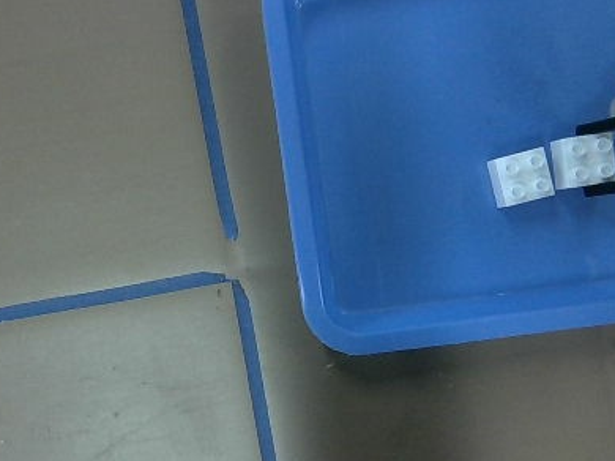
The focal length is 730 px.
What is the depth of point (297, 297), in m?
0.507
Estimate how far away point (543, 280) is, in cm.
49.7
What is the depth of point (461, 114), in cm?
49.5
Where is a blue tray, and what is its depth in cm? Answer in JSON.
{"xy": [447, 46], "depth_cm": 49.3}
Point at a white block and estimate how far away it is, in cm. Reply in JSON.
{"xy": [521, 176], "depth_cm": 47.4}
